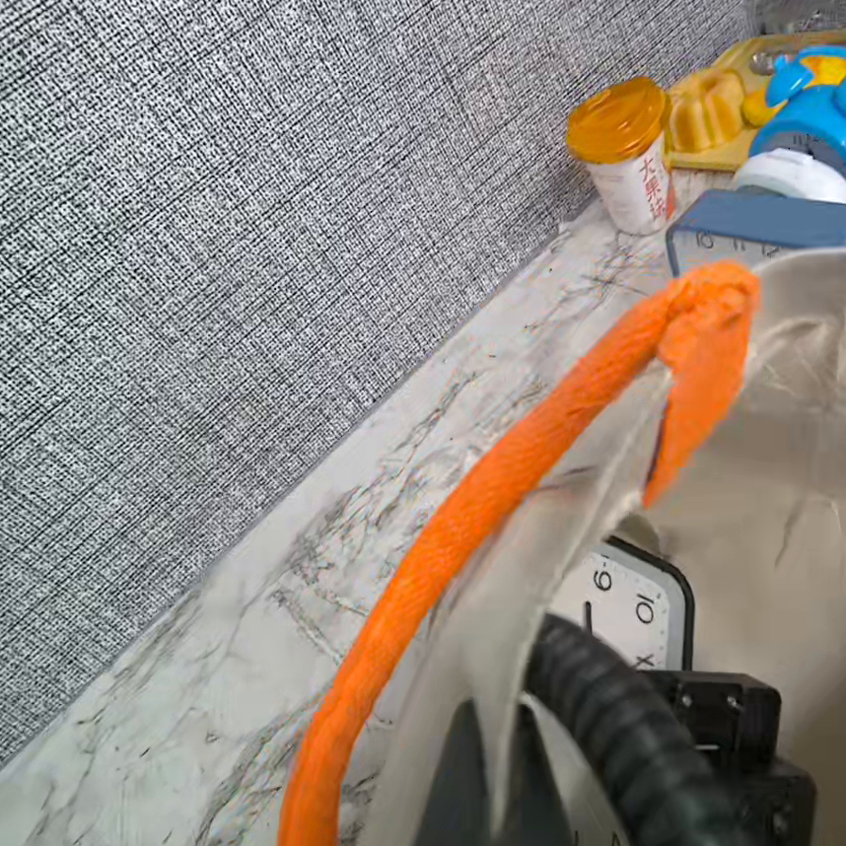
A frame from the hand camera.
The estimated width of the orange-capped bottle is 7.2 cm.
The estimated depth of the orange-capped bottle from the camera is 57.7 cm.
